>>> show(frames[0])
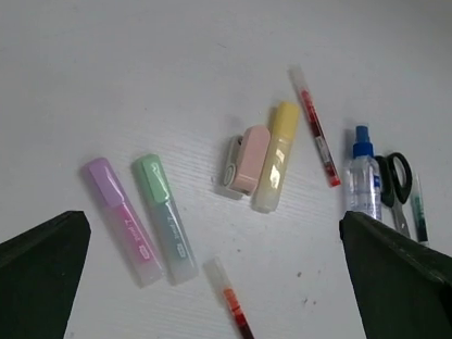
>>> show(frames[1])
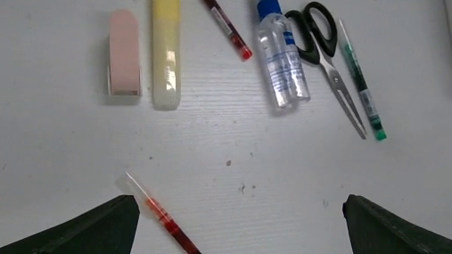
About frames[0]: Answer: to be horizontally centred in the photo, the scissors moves left.
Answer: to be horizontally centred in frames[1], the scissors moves left.
